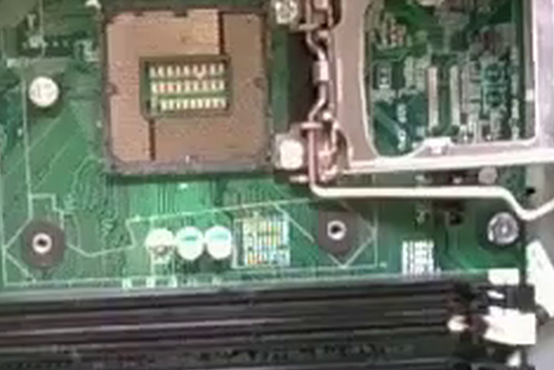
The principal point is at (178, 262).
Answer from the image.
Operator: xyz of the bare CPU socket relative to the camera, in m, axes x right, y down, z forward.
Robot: (0.003, -0.043, 0.235)
